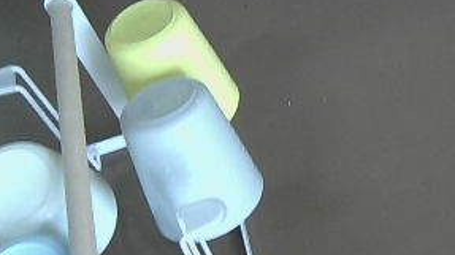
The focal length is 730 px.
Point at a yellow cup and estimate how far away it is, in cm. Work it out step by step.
Position in the image: (157, 43)
Endpoints: (128, 96), (209, 42)
Size in the image = √((209 − 128)² + (96 − 42)²) = 97 px
Physical size ≈ 6.2 cm
Depth = focal length × physical size / size in the image = 730 × 6.2 / 97 = 46.7 cm
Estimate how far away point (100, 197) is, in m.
0.461
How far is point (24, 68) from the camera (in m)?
0.689
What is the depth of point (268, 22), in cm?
67.8
